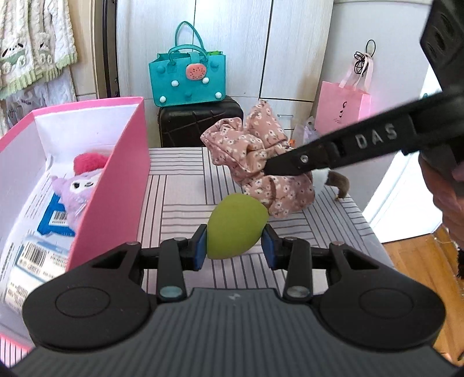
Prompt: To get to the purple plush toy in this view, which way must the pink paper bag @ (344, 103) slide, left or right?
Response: left

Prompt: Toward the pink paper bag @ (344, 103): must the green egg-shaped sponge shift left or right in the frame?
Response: right

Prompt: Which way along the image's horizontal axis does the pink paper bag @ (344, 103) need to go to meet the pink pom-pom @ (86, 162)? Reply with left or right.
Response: left

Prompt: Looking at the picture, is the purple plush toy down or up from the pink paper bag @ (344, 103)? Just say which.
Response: down

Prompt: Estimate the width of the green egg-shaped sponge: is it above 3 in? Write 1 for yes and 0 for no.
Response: 0

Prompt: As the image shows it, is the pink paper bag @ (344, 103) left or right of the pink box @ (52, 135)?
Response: right

